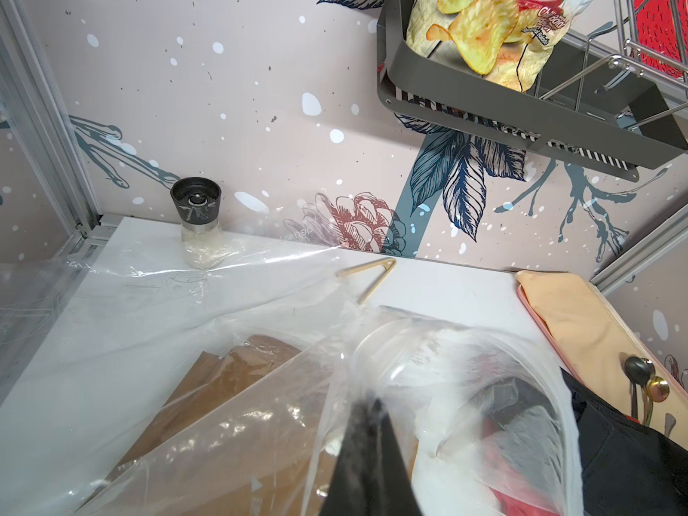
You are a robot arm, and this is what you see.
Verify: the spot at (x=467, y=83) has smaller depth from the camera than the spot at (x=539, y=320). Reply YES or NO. YES.
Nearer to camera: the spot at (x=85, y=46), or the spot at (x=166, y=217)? The spot at (x=85, y=46).
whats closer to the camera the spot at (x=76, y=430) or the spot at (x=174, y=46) The spot at (x=76, y=430).
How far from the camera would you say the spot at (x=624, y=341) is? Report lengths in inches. About 24.6 inches.
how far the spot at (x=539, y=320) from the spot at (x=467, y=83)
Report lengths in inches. About 21.3 inches.
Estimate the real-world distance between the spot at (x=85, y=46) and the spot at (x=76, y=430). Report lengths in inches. About 16.8 inches.
